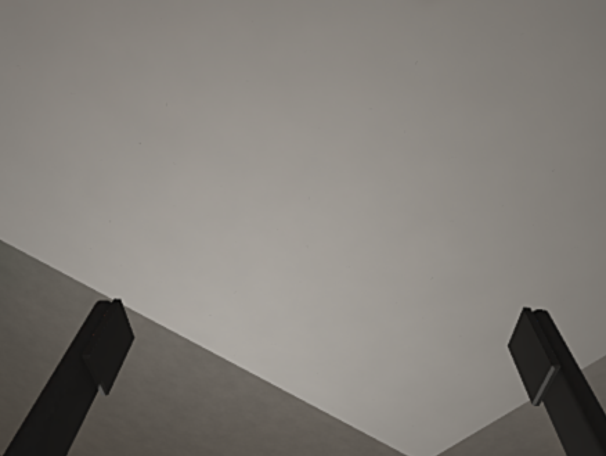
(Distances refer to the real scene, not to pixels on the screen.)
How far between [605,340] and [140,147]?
517 millimetres

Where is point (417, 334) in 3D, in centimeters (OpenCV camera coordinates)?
(12.9, 12.0, 47.8)

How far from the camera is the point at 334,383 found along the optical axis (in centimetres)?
54.3

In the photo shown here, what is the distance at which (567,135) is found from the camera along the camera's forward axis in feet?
1.099

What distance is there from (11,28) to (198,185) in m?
0.198

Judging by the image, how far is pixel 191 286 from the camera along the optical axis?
486 mm

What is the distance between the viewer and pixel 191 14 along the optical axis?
0.328 metres

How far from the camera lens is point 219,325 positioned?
514mm

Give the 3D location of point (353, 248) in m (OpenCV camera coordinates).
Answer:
(0.051, 0.021, 0.427)

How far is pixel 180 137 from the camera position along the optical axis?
0.387 metres

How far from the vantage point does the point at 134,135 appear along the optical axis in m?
0.392

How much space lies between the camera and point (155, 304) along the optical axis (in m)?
0.510

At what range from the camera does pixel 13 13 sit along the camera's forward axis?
1.141ft

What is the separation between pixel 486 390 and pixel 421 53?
0.405 metres

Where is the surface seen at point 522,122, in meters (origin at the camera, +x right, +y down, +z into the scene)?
(0.180, -0.086, 0.335)

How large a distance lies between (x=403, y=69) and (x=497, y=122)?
9.0cm
